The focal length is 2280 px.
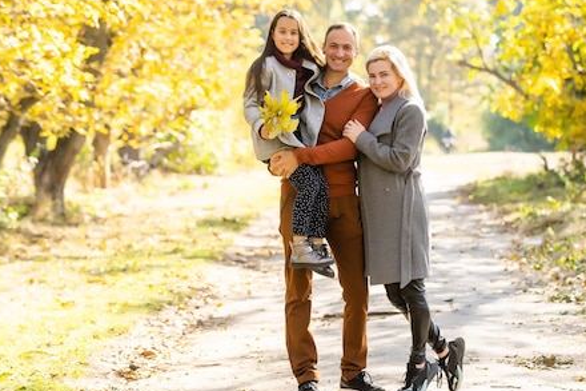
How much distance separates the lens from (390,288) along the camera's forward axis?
14446 millimetres

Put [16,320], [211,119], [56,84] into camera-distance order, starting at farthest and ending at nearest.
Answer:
1. [211,119]
2. [56,84]
3. [16,320]

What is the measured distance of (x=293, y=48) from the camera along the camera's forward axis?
46.2ft

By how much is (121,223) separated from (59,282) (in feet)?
49.6

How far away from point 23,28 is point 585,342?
11104 millimetres

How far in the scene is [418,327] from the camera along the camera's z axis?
1438 cm

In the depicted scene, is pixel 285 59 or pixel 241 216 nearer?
pixel 285 59

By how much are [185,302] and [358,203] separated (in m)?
10.1

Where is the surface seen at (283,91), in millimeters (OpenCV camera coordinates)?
(-59, -616, 13521)

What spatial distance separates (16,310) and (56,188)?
1887 centimetres

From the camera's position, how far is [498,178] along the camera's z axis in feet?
203

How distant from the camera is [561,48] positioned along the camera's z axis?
38.7 meters

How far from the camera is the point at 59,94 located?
34843 mm

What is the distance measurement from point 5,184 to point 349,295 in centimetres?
2750

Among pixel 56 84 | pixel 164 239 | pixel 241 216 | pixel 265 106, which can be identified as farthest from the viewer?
pixel 241 216

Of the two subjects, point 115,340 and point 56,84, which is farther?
point 56,84

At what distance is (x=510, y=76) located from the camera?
48.4 meters

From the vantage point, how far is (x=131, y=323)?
829 inches

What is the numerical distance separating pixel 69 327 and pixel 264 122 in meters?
7.14

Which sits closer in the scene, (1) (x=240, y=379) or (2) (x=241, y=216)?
(1) (x=240, y=379)

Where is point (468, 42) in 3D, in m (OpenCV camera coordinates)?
(3.29, -2.88, 42.81)

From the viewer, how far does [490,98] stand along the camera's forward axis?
165 feet

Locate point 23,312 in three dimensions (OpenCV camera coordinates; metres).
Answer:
(-2.58, 1.12, 21.85)
